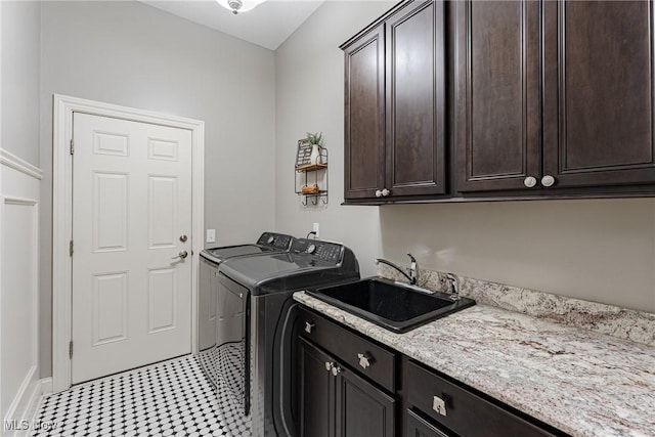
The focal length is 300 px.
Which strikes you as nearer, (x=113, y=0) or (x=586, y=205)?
(x=586, y=205)

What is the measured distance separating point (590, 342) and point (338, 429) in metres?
1.02

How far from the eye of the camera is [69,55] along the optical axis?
218cm

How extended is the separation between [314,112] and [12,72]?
1826 mm

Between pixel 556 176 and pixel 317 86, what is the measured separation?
2028mm

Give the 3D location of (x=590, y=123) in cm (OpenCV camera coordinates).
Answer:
(76, -27, 86)

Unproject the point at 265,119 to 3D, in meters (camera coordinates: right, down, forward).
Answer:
(-0.65, -1.04, 3.12)

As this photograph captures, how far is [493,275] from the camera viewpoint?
139 cm

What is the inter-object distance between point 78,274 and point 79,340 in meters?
0.49

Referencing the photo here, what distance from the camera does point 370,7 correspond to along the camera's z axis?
200cm

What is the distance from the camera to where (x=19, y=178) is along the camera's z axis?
1618 millimetres

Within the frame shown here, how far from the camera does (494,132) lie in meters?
1.06

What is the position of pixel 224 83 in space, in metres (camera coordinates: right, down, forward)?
(-0.99, -1.31, 2.87)

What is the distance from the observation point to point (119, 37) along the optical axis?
2369 mm

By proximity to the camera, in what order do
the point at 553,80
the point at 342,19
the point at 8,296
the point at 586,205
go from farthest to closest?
1. the point at 342,19
2. the point at 8,296
3. the point at 586,205
4. the point at 553,80

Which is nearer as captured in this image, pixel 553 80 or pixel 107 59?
pixel 553 80

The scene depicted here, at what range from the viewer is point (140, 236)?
248 centimetres

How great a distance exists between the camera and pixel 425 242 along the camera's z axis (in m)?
1.70

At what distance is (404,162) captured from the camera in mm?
1399

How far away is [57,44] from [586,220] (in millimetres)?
3329

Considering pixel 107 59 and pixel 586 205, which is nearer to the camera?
pixel 586 205

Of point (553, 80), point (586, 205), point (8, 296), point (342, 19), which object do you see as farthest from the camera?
point (342, 19)

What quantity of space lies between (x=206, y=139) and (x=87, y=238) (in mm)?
1240
